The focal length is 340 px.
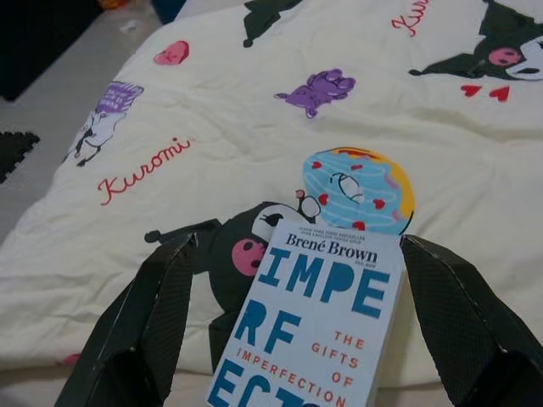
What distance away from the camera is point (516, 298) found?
0.300 metres

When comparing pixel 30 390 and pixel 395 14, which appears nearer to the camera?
pixel 30 390

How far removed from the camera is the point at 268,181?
1.379 feet

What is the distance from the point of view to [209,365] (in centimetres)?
33.9

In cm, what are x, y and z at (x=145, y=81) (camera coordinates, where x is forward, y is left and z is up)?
(60.5, 21.9, 20.9)

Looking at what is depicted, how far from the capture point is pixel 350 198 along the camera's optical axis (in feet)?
1.279

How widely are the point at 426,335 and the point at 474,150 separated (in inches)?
14.39

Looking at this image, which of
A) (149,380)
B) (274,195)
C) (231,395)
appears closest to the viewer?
(149,380)

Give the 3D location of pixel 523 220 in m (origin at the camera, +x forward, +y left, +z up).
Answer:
(0.330, -0.237, -0.016)

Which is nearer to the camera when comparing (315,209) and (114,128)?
(315,209)

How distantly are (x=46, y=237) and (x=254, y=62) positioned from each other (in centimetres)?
40.2

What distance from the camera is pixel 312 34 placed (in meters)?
0.589

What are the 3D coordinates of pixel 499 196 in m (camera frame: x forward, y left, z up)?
(0.352, -0.229, 0.006)

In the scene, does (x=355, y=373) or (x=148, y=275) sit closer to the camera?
(x=148, y=275)

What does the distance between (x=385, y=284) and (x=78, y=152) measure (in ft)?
1.573

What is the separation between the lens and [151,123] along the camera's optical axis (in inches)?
20.84

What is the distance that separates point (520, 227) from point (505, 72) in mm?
241

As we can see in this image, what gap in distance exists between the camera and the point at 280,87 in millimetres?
535

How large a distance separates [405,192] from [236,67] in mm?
358

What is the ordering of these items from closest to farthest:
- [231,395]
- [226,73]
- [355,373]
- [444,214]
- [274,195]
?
[355,373] → [231,395] → [444,214] → [274,195] → [226,73]

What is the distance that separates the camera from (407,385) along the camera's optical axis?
0.304m

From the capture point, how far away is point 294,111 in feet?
1.619

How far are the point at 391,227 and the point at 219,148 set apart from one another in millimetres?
244
